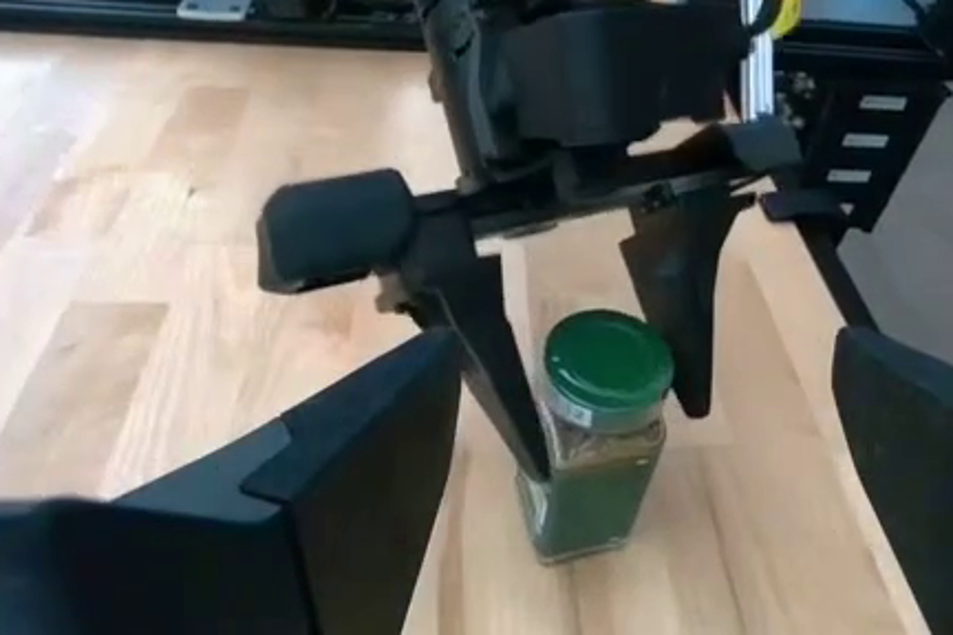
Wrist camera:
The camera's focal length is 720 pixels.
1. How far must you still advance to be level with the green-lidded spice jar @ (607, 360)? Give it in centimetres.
The forward offset of the green-lidded spice jar @ (607, 360) from the gripper's fingertips along the gripper's axis is 11.6 cm.
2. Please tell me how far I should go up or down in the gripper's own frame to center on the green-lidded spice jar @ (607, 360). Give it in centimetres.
The up/down move of the end effector in its own frame that lines it up with the green-lidded spice jar @ (607, 360) is 6.3 cm down.
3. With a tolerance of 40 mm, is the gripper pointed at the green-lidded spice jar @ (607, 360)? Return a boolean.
false
